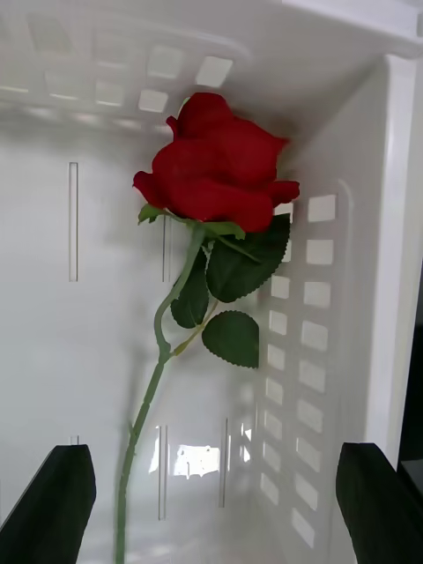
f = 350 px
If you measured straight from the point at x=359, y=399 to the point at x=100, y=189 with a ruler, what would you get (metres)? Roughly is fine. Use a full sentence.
The point at x=359, y=399 and the point at x=100, y=189 sit about 0.20 metres from each other.
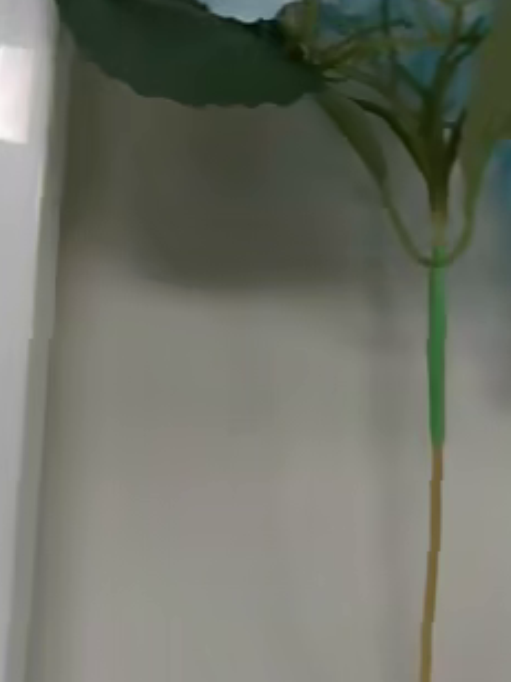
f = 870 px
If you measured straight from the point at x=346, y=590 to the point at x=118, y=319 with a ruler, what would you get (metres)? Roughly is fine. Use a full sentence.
The point at x=346, y=590 and the point at x=118, y=319 sit about 0.09 metres from each other.
